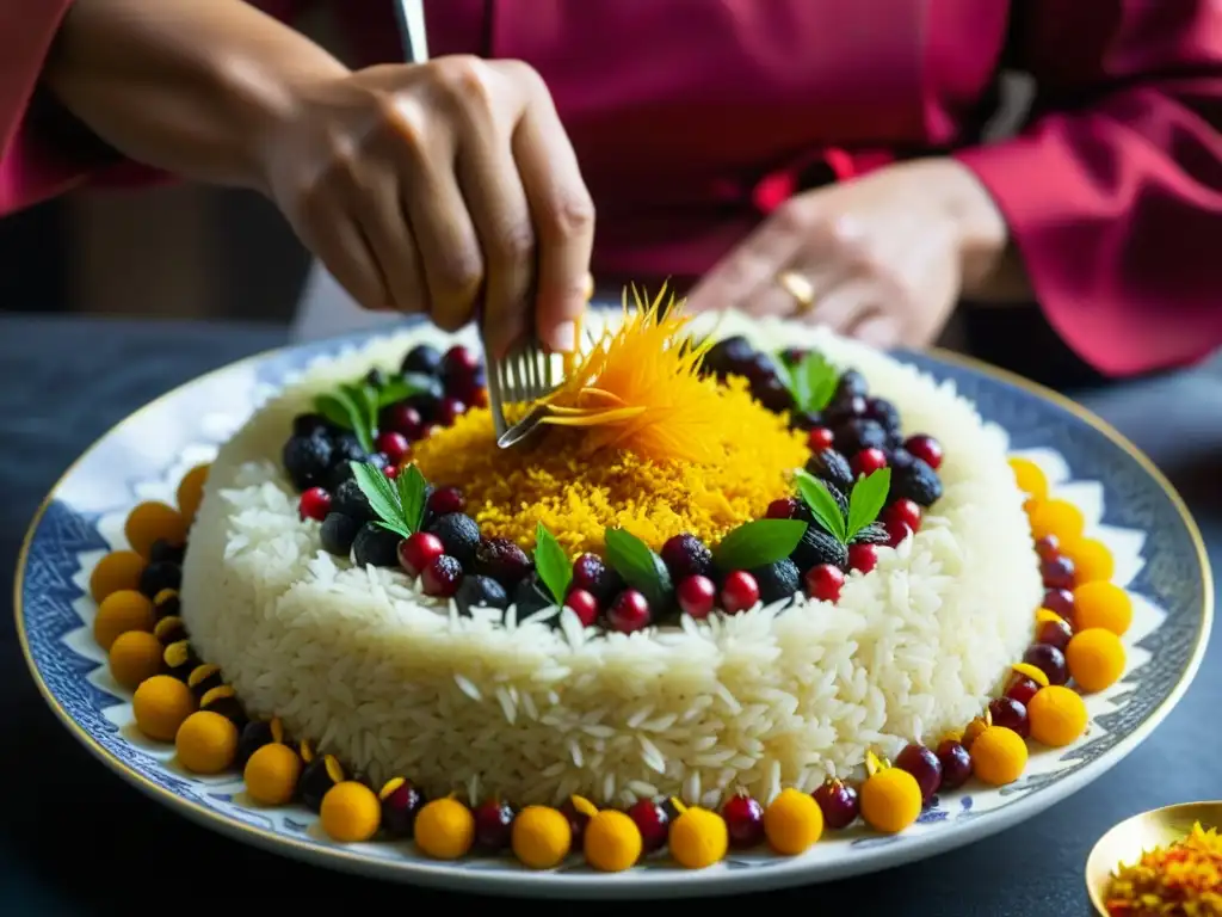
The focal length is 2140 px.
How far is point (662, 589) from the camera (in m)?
0.631
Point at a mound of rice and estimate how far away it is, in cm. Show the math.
Position in the image: (615, 682)
Opposite edges: (193, 640), (1030, 627)
Size in the image = √((1030 − 193)² + (640 − 627)²) = 837 px
True size ≈ 24.6 cm
Distance = focal length × true size ÷ size in the image = 2140 × 24.6 ÷ 837 = 62.9 cm
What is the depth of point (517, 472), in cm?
68.8
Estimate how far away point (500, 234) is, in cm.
67.3
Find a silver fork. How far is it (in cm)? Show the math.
Position in the image: (519, 389)
Opposite edges: (505, 448), (532, 336)
Size in the image = √((532 − 505)² + (448 − 336)²) = 115 px
True size ≈ 3.8 cm
Distance = focal length × true size ÷ size in the image = 2140 × 3.8 ÷ 115 = 70.7 cm
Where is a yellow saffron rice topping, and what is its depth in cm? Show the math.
Position in the image: (625, 448)
Opposite edges: (427, 477), (798, 434)
Size in the image = √((798 − 427)² + (477 − 434)²) = 373 px
True size ≈ 11.9 cm
Distance = focal length × true size ÷ size in the image = 2140 × 11.9 ÷ 373 = 68.3 cm
